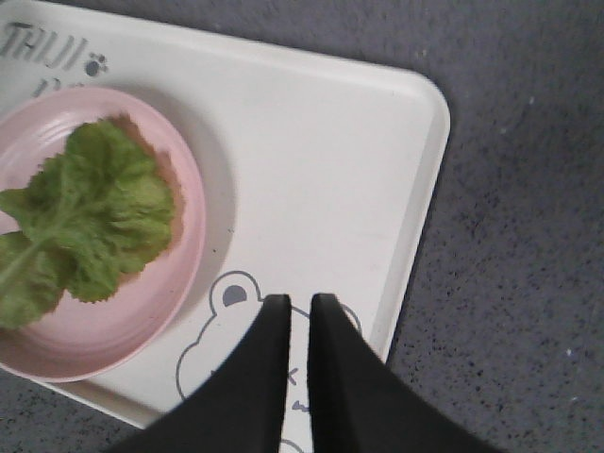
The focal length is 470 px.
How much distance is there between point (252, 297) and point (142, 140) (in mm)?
132

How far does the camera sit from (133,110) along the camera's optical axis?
32.4 cm

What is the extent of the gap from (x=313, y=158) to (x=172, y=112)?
4.31 inches

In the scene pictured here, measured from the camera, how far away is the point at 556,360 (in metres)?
0.262

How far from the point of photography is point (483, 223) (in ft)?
0.931

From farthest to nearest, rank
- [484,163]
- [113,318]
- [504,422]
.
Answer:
[113,318] > [484,163] > [504,422]

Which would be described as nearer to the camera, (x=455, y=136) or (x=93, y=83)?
(x=455, y=136)

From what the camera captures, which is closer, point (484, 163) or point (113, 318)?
point (484, 163)

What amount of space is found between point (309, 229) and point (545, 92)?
17.1 centimetres

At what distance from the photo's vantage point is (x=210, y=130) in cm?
32.9

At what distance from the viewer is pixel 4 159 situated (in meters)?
0.348

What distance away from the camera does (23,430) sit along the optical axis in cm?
31.5

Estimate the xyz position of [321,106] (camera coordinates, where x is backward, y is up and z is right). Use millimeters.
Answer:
(-319, 72, 13)

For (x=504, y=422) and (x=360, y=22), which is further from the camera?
(x=360, y=22)

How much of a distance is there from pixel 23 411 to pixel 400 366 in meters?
0.255

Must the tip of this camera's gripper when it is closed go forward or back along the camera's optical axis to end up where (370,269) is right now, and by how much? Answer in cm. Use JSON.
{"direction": "forward", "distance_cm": 17.0}

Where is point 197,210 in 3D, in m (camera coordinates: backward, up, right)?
(-0.309, 0.000, -0.069)

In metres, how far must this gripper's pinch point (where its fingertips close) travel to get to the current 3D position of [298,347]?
0.171

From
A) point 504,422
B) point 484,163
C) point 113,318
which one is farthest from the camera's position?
point 113,318

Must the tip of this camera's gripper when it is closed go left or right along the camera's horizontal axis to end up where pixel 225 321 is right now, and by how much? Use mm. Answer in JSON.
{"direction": "left", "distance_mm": 50}

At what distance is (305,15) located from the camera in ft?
1.100

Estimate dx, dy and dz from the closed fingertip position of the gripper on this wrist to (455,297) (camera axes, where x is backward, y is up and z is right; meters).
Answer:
(-0.158, -0.021, 0.091)

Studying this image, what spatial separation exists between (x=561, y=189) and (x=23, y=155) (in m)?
0.369

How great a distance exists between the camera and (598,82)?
0.289 metres

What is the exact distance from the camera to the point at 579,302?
0.266 m

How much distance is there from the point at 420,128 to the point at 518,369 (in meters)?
0.154

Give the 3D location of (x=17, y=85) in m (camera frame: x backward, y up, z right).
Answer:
(-0.371, 0.100, -0.225)
